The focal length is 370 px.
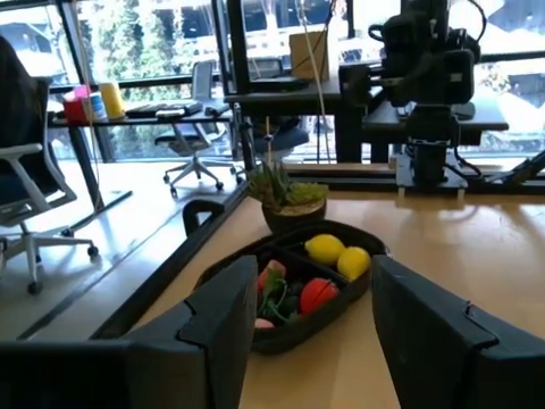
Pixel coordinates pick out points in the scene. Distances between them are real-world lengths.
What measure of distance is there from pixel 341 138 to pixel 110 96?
1.751 metres

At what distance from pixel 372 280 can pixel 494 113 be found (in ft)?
3.359

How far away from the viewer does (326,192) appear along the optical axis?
1.850 ft

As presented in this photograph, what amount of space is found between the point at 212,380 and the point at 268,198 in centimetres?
50.4

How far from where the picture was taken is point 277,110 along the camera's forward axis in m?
1.105

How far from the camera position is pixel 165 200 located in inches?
120.55

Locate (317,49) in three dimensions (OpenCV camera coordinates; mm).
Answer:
(140, -480, 1136)

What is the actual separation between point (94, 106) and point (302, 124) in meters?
1.536

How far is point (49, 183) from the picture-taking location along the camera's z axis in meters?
2.063

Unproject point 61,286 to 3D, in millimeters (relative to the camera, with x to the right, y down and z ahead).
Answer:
(-1166, 457, 2051)

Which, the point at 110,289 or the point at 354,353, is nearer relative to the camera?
the point at 354,353

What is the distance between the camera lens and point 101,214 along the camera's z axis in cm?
293.3

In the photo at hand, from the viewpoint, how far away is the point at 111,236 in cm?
256.7

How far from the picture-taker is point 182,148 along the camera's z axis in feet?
10.109

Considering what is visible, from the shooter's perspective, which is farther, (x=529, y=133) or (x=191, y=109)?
(x=529, y=133)

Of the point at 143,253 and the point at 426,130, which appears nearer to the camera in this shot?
the point at 426,130

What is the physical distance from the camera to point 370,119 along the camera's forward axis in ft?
3.365

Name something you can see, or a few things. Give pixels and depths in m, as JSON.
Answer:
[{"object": "tray", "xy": [296, 289], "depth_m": 0.435}]
